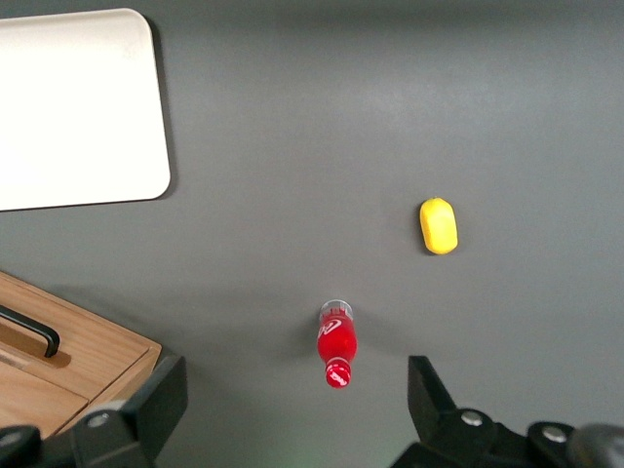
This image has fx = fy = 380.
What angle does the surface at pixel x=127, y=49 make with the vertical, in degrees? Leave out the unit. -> 89
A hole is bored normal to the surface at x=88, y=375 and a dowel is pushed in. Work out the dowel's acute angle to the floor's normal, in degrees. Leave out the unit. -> 89
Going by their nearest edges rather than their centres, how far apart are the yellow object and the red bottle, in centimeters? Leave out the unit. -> 14.5
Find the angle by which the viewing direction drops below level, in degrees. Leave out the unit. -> 81
